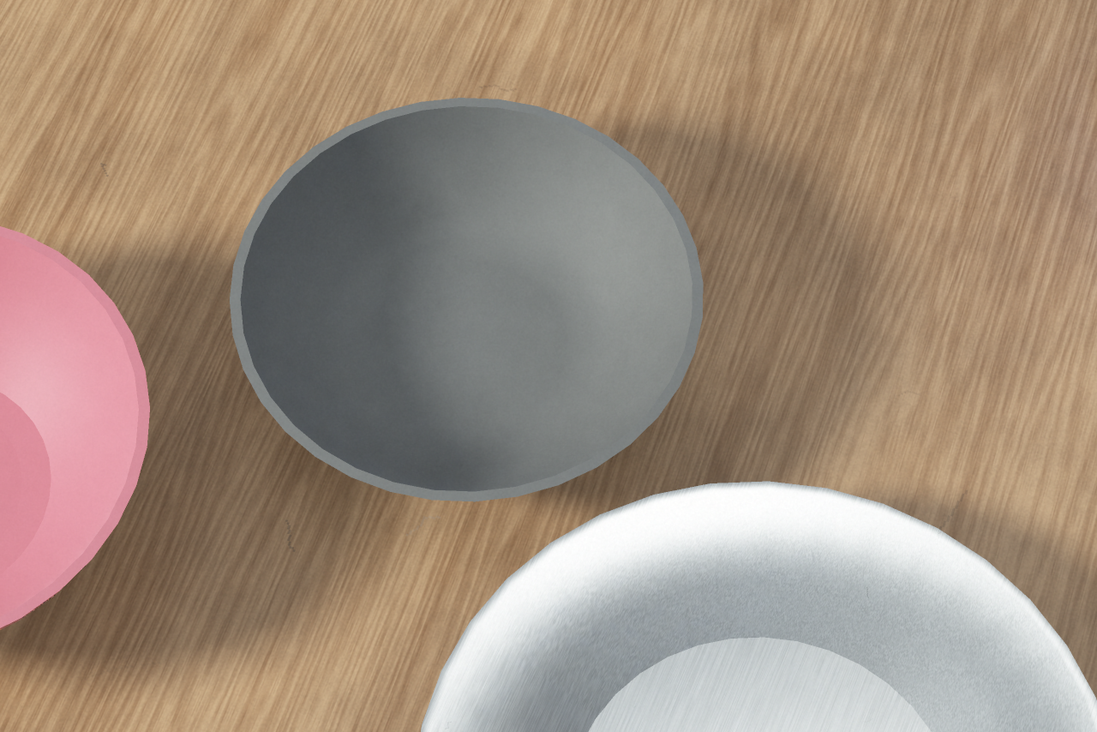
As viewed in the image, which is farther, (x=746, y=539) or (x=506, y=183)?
(x=506, y=183)

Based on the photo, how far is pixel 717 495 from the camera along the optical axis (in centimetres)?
76.4

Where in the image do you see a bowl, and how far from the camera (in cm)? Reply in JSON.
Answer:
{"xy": [466, 299], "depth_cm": 81.2}

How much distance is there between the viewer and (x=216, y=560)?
775 mm

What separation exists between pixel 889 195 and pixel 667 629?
0.523ft

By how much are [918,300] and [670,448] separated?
0.087 meters

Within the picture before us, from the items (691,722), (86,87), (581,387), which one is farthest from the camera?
(86,87)

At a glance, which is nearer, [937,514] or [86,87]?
[937,514]

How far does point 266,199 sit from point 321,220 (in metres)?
0.020

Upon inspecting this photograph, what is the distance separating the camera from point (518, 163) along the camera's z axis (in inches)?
32.21

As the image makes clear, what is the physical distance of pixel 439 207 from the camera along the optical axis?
0.822 metres

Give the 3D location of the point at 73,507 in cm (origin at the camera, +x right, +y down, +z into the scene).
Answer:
(-12.9, 3.8, 77.0)

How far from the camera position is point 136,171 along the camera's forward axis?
0.839 metres

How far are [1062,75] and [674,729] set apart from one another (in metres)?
0.247

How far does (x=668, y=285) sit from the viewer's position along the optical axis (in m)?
0.793

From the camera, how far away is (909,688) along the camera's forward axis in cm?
75.1

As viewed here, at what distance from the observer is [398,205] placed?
819 millimetres

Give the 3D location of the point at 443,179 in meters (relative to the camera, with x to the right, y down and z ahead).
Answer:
(-0.030, -0.054, 0.820)
